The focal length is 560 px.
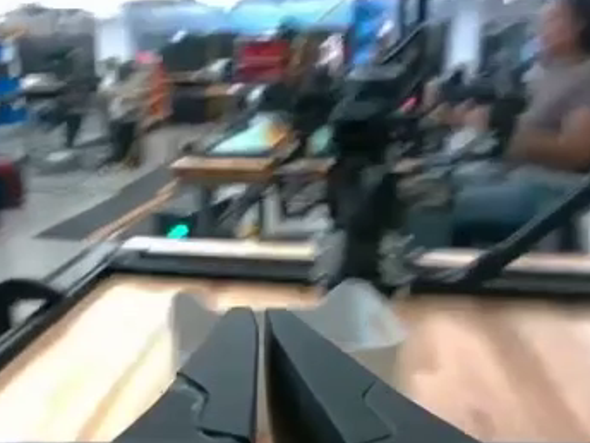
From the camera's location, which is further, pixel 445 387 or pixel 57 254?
pixel 57 254

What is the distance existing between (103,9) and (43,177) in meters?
1.69

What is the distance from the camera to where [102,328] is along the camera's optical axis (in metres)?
0.65

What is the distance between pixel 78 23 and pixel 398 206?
17.168ft

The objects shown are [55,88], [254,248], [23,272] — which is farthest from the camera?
[55,88]

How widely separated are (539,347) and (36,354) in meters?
0.55

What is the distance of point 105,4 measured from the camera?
196.94 inches

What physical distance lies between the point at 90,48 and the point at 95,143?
0.88 meters

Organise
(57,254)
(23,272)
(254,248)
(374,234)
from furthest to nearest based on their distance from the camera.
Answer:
(57,254) > (23,272) > (254,248) > (374,234)

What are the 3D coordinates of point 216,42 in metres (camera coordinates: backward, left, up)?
(-5.061, 0.723, 1.633)

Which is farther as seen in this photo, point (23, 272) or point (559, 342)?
point (23, 272)

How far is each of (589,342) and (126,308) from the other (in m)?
0.54

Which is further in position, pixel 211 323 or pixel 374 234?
pixel 374 234

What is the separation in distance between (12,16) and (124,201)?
7.314 feet

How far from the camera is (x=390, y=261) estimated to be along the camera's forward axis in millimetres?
765

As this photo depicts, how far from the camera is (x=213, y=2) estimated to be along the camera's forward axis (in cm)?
498.6

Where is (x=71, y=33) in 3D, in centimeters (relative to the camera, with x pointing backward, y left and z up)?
(-503.1, 210.5, 177.0)

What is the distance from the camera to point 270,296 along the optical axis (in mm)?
744

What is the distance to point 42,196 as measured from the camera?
4.69 meters

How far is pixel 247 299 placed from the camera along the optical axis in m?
0.73

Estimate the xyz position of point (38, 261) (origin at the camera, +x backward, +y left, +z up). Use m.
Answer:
(-3.184, 1.552, -0.242)

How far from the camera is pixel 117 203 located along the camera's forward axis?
441.6 centimetres

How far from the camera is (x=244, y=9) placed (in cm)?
499.8
